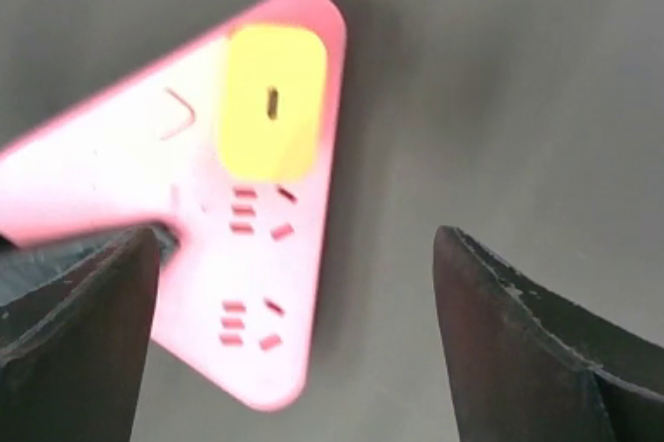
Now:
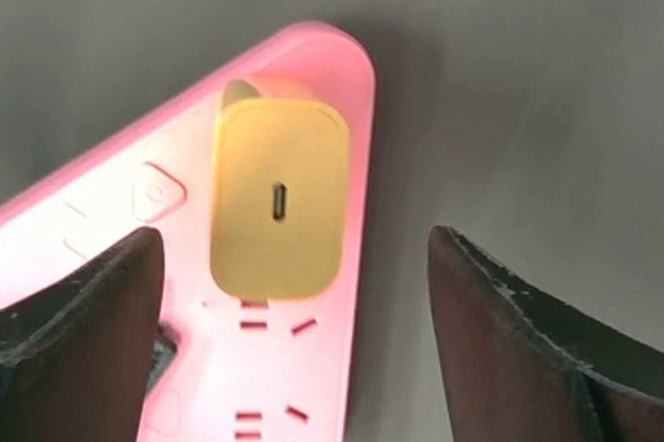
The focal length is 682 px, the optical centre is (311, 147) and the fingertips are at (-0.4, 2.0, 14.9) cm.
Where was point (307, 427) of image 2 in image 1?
[283, 320]
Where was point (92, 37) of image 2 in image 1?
[107, 3]
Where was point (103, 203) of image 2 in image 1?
[128, 120]
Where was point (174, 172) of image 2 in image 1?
[186, 98]
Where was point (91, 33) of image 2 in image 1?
[106, 0]
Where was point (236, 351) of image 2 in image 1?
[226, 250]
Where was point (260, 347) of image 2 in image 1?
[246, 248]
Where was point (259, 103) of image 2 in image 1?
[262, 28]
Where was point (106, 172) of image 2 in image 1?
[132, 95]
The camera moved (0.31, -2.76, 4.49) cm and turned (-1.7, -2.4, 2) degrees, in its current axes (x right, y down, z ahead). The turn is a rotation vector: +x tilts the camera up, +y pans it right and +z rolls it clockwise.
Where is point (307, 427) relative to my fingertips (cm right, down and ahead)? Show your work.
Match in image 1: (283, 320)
Lens distortion: small
With the camera's turn undone = (283, 320) rotated by (1.7, 2.4, -2) degrees = (317, 299)
Shift in y = 299 − 427 = -128 px
Pixels from centre = 299 − 147 = 152 px
Depth = (focal length × move down − pixels from centre × move ahead) / shift = (682 × (-2.76) − 152 × 4.49) / (-128) = (-1882.32 − 682.48) / (-128) = -2564.8 / (-128) = 20.0 cm
Right of the camera = (x − centre x) × depth / focal length = (307 − 311) × 20.0 / 682 = -0.1 cm
Down from the camera = (y − centre y) × depth / focal length = (427 − 147) × 20.0 / 682 = 8.2 cm
From the fingertips = (right, down, depth) − fingertips = (-0.1, 8.2, 20.0) − (-0.4, 2.0, 14.9) = (0.3, 6.2, 5.1) cm
Between the fingers? no
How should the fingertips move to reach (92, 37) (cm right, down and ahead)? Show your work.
Match in image 1: (107, 3)
Lens distortion: small
With the camera's turn undone = (107, 3) rotated by (1.7, 2.4, -2) degrees = (131, -10)
Shift in y = -10 − 37 = -47 px
Pixels from centre = -10 − 147 = -157 px
Depth = (focal length × move down − pixels from centre × move ahead) / shift = (682 × (-2.76) − (-157) × 4.49) / (-47) = (-1882.32 − (-704.93)) / (-47) = -1177.39 / (-47) = 25.1 cm
Right of the camera = (x − centre x) × depth / focal length = (92 − 311) × 25.1 / 682 = -8.1 cm
Down from the camera = (y − centre y) × depth / focal length = (37 − 147) × 25.1 / 682 = -4.0 cm
From the fingertips = (right, down, depth) − fingertips = (-8.1, -4.0, 25.1) − (-0.4, 2.0, 14.9) = (-7.7, -6.0, 10.2) cm
Between the fingers? no
